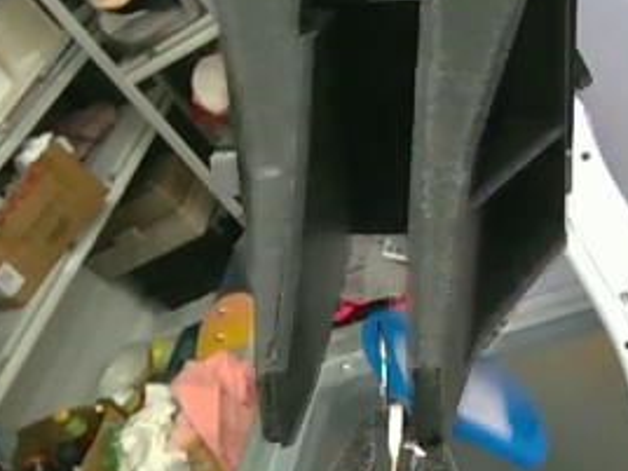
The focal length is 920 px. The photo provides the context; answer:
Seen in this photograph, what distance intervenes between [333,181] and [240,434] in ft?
6.181

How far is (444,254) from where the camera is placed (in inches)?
5.24

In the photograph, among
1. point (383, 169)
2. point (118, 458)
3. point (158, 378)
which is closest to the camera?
point (383, 169)

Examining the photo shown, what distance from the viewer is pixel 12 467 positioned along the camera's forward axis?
2124mm

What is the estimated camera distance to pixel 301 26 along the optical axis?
6.00 inches

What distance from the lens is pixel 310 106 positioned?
149 mm

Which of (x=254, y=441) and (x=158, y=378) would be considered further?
(x=158, y=378)

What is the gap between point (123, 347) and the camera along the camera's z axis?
9.685 feet

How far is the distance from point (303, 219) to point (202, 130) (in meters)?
2.628

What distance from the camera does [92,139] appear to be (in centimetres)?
274.8

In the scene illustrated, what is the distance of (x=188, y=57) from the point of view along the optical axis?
2545mm

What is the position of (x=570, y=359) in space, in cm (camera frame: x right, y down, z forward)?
(22.3, 10.8, 77.6)

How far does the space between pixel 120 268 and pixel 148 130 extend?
1.595 feet

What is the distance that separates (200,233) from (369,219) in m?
2.653

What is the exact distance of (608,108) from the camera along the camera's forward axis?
71.6 centimetres

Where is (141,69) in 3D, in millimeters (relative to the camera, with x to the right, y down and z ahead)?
(-441, -429, 2535)

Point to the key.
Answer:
(392, 434)
